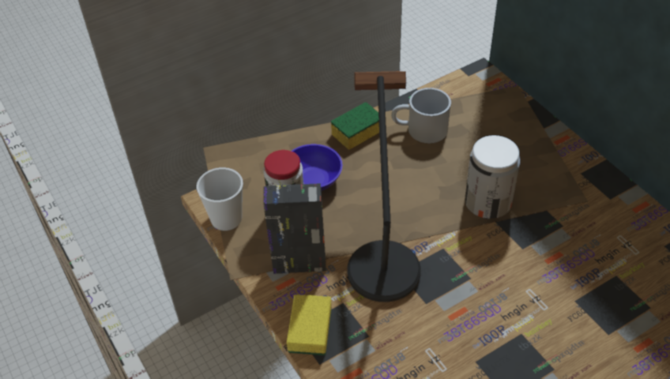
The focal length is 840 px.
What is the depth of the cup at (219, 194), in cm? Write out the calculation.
Actual size ≈ 11.4 cm
Endpoints: (219, 168), (219, 229)
Size in pixels = 229 - 168 = 61 px
Distance = focal length * actual size / size in pixels = 840 * 11.4 / 61 = 157.0 cm
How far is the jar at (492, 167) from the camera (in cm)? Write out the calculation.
Actual size ≈ 15.6 cm
Endpoints: (485, 217), (498, 136)
Size in pixels = sqrt((498 - 485)^2 + (217 - 136)^2) = 82 px
Distance = focal length * actual size / size in pixels = 840 * 15.6 / 82 = 159.8 cm
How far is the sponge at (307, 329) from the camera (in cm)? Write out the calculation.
Actual size ≈ 10.2 cm
Endpoints: (305, 353), (312, 295)
Size in pixels = sqrt((312 - 305)^2 + (353 - 295)^2) = 58 px
Distance = focal length * actual size / size in pixels = 840 * 10.2 / 58 = 147.7 cm
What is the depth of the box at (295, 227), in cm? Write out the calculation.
Actual size ≈ 9.5 cm
Endpoints: (267, 230), (323, 226)
Size in pixels = sqrt((323 - 267)^2 + (230 - 226)^2) = 56 px
Distance = focal length * actual size / size in pixels = 840 * 9.5 / 56 = 142.5 cm
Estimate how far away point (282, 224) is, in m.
1.40
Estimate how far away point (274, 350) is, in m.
2.44
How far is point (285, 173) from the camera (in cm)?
147.4
